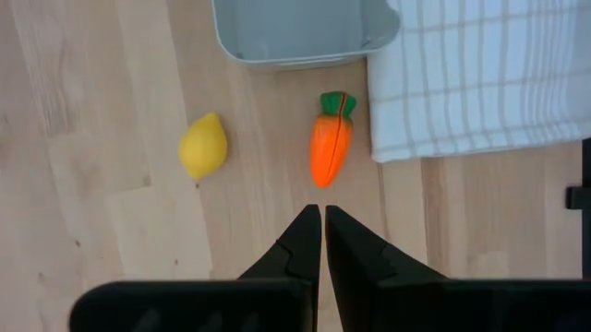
Prompt: What's the length of the vector from the yellow lemon at (204, 146) to the orange carrot at (330, 147)? No need to be exact.
Response: ~111 mm

Prompt: Test: the orange carrot width greater than 82 mm? Write 1 for yes and 0 for no.
Response: 0

Prompt: What's the end-to-end length of the orange carrot? No need to be exact.
Response: ~89 mm

